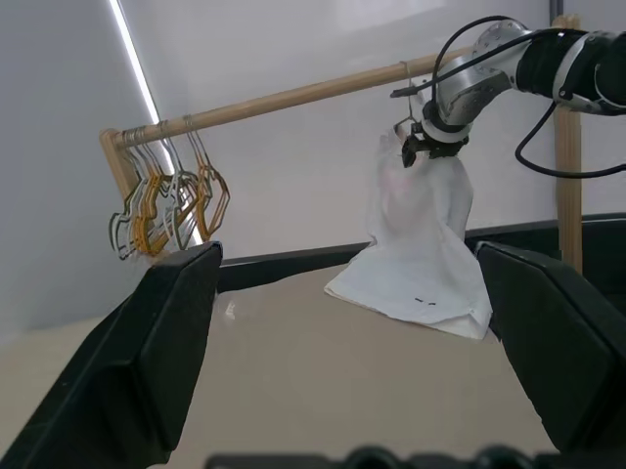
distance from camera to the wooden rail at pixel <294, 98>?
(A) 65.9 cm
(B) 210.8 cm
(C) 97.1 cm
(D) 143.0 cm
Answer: A
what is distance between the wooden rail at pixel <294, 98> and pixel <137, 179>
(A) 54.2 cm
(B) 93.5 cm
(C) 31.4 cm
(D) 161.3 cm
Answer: C
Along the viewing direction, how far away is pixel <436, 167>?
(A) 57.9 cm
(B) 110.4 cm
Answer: A
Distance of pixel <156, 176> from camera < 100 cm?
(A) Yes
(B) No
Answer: A
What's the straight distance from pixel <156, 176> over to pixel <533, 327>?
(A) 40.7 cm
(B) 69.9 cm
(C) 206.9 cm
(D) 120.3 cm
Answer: B
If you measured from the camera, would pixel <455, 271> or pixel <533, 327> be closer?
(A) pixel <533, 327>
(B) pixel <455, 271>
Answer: A
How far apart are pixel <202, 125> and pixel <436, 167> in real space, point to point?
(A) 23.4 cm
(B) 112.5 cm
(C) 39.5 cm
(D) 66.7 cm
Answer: C
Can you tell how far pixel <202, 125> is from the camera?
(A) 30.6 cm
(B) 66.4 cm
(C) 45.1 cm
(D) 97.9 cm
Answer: B
